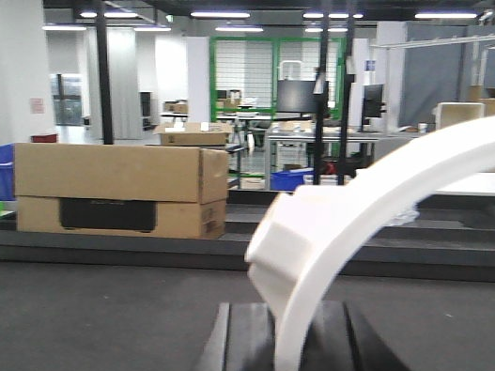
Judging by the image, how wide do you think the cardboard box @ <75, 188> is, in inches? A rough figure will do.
8 in
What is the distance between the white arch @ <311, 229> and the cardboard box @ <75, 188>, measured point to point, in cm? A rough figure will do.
108 cm
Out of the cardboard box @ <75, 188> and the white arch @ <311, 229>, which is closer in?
the white arch
